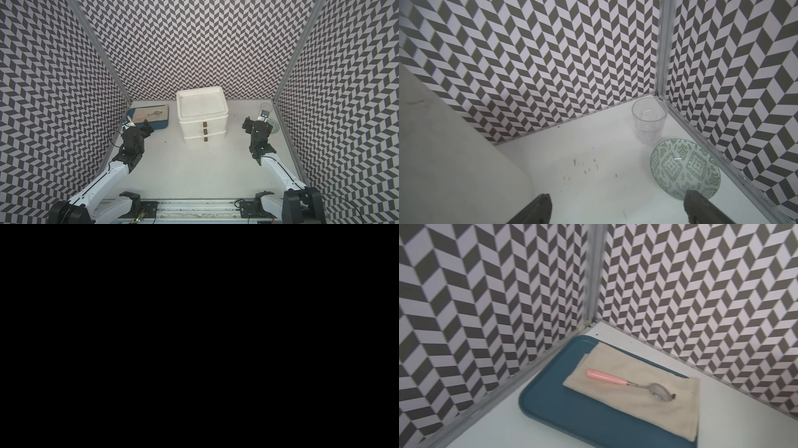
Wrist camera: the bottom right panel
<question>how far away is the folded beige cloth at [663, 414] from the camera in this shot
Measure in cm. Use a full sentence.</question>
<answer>Relative to the camera, the folded beige cloth at [663, 414] sits at a depth of 37.9 cm.</answer>
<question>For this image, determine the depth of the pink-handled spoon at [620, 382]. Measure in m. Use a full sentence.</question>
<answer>The z-distance from the camera to the pink-handled spoon at [620, 382] is 0.420 m.</answer>
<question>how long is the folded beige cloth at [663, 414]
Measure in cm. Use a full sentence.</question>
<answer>At its longest, the folded beige cloth at [663, 414] measures roughly 27.5 cm.</answer>
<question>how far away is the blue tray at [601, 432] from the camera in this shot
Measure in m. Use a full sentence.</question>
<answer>The range from the camera to the blue tray at [601, 432] is 0.339 m.</answer>
